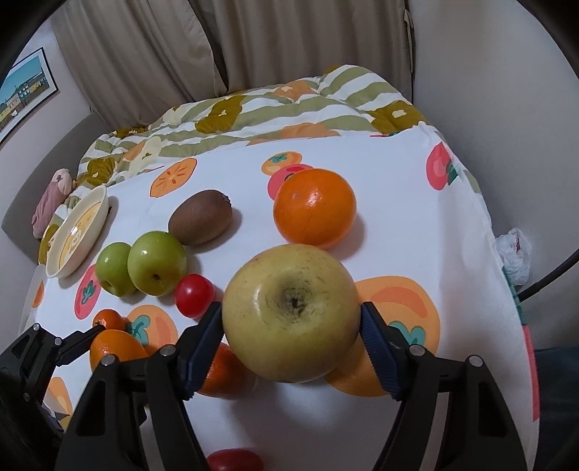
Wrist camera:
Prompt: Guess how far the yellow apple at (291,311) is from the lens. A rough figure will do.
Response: Looks like 0.08 m.

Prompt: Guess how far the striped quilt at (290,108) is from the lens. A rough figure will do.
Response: Looks like 0.65 m.

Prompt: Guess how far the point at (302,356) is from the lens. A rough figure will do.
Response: Looks like 0.08 m.

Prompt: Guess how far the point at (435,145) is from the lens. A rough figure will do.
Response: Looks like 0.19 m.

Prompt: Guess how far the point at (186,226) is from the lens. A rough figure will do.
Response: Looks like 0.18 m.

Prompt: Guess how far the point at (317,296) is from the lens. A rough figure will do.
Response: Looks like 0.09 m.

